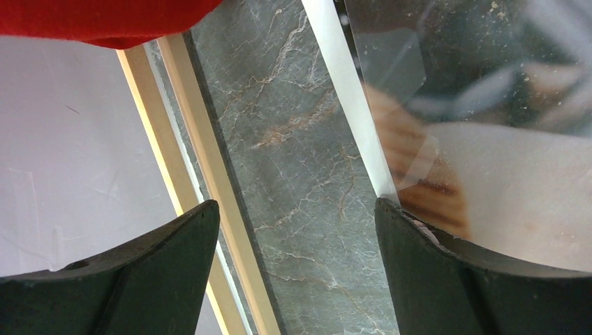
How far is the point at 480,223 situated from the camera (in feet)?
0.40

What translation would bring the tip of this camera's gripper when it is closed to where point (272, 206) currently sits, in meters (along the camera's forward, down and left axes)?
(0.055, 0.007, 0.017)

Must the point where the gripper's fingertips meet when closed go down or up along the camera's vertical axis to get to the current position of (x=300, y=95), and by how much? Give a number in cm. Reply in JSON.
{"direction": "up", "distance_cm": 5.7}

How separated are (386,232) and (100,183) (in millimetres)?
257

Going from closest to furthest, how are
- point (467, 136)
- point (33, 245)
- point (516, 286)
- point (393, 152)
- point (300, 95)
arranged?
point (516, 286) → point (467, 136) → point (393, 152) → point (300, 95) → point (33, 245)

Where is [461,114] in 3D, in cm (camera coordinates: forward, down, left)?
(11.3, -2.0, -6.1)

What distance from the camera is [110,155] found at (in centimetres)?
27.3

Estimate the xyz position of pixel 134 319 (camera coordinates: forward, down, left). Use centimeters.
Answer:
(7.2, 3.7, 4.0)

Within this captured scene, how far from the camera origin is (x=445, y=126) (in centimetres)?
11.8

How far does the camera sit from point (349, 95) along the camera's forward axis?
14.0cm

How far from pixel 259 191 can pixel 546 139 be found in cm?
15.7

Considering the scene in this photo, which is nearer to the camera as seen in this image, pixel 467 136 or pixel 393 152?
pixel 467 136

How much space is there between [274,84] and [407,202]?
0.09m

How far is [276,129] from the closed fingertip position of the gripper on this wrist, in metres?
0.05

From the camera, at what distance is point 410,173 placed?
5.24 inches

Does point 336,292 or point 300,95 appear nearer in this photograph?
point 300,95

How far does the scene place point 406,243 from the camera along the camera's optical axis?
106 mm

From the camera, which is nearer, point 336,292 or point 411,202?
point 411,202

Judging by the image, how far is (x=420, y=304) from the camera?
0.10m

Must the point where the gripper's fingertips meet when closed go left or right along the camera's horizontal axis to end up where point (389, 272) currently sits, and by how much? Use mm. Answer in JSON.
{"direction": "right", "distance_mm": 40}

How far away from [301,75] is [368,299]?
13.3cm

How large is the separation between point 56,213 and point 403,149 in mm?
273

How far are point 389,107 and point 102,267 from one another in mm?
115

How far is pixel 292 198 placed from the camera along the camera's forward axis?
18.9 cm

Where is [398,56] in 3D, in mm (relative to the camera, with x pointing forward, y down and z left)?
(120, -45, -39)

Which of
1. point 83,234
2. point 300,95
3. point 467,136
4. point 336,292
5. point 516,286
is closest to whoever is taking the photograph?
point 516,286

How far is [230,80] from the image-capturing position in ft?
0.62
